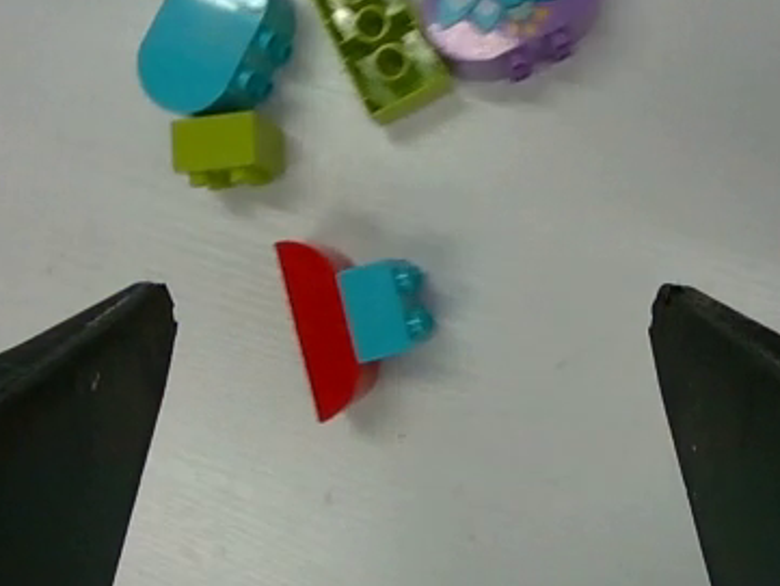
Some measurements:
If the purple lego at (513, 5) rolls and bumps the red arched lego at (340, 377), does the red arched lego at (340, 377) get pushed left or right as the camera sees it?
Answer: left
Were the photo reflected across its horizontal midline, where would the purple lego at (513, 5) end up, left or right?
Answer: right
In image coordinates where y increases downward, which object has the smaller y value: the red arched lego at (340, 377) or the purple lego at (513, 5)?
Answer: the purple lego
